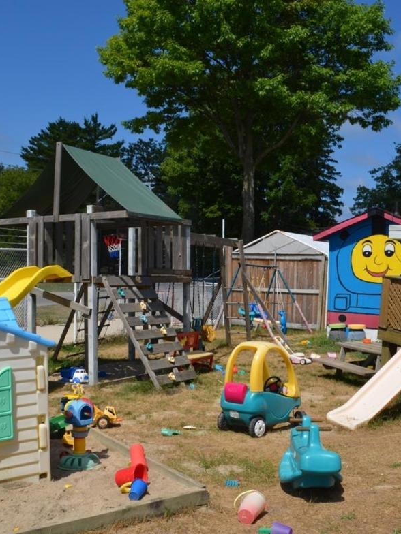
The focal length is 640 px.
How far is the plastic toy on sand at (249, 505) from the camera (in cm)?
520.3
